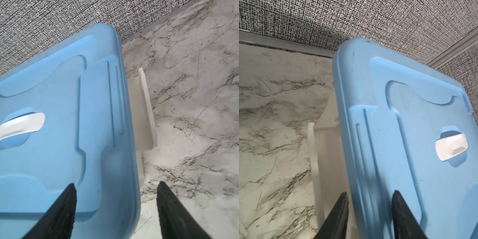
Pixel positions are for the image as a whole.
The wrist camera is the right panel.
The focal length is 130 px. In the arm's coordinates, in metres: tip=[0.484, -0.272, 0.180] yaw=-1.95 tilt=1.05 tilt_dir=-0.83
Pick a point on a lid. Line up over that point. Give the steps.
Lid: pixel (421, 128)
Going straight down, the gripper lands at: (368, 200)
Gap right in the picture ≈ 0.075 m
Gap up in the picture ≈ 0.068 m
Picture right, in the arm's axes = (cos(yaw), sin(yaw)) = (cos(-1.95), sin(-1.95)) = (-0.370, -0.929)
Picture up, in the arm's axes = (-sin(yaw), cos(yaw)) = (0.929, -0.370)
Move = gap right × picture right + gap up × picture up = 0.075 × (-0.370, -0.929) + 0.068 × (0.929, -0.370) = (0.035, -0.095) m
Goal = tip + move = (0.484, -0.272) + (0.035, -0.095) = (0.519, -0.367) m
Distance to move = √(0.035² + (-0.095)²) = 0.101 m
Lined up before moving (within 0.02 m)? 0.101 ≥ 0.02, so no
